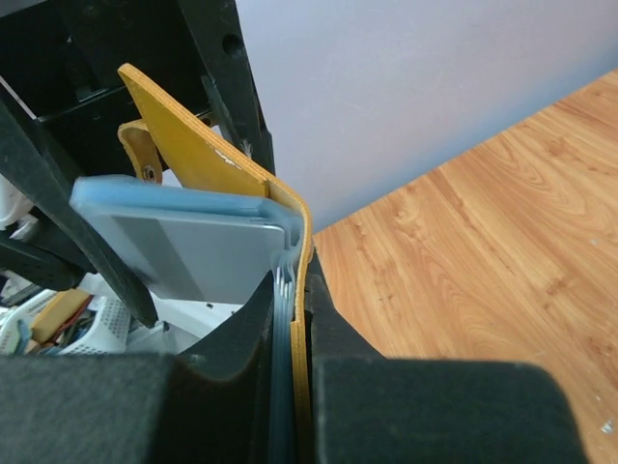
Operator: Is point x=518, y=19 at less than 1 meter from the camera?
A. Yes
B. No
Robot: A
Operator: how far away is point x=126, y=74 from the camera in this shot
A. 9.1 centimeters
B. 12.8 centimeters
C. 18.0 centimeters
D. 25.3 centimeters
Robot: B
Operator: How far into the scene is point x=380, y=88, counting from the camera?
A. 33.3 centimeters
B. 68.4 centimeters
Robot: B
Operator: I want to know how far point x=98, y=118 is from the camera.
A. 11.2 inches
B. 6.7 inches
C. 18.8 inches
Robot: B
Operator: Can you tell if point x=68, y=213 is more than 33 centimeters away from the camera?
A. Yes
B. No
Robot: B
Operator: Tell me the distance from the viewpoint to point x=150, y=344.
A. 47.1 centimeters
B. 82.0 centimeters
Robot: B
